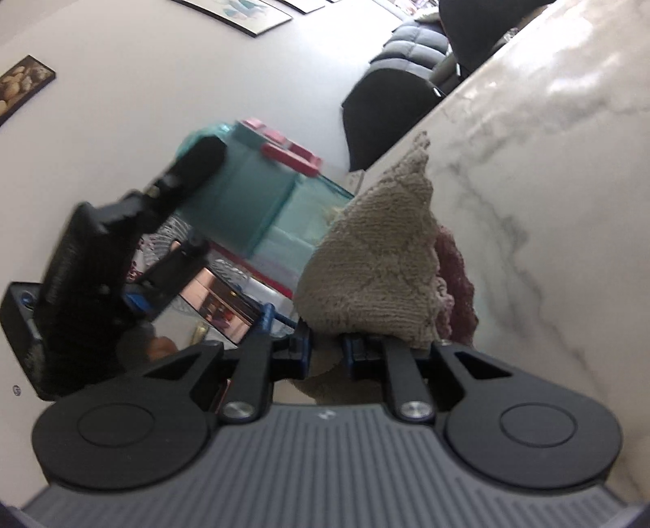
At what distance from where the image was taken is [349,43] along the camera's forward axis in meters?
1.85

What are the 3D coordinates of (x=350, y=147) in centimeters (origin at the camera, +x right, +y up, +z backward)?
(9.9, 42.1, -118.6)

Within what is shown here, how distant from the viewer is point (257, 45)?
1314mm

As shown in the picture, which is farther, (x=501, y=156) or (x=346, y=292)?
(x=501, y=156)

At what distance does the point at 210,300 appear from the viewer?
1.202ft

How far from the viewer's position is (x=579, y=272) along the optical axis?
0.339ft

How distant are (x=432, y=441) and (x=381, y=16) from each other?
366.7 centimetres

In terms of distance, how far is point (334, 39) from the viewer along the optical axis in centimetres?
175.4

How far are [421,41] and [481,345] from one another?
2634 mm

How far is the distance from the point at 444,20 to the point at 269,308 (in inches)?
41.26

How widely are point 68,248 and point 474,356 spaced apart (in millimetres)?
139

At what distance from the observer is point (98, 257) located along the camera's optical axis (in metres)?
0.09

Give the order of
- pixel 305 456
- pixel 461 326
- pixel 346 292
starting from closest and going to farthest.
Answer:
pixel 305 456, pixel 346 292, pixel 461 326

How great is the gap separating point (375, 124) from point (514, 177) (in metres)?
0.99

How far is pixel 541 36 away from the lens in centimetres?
20.4

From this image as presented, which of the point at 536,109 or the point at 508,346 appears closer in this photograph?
the point at 508,346

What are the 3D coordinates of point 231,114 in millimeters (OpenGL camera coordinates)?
(-374, 536, -1064)

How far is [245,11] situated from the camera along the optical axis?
1394 mm

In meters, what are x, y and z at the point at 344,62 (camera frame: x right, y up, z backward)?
(0.117, 1.215, -1.679)

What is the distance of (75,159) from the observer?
65.8 cm

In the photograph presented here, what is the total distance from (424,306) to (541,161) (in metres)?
0.15

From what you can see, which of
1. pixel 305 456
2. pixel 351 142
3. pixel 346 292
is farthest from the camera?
pixel 351 142
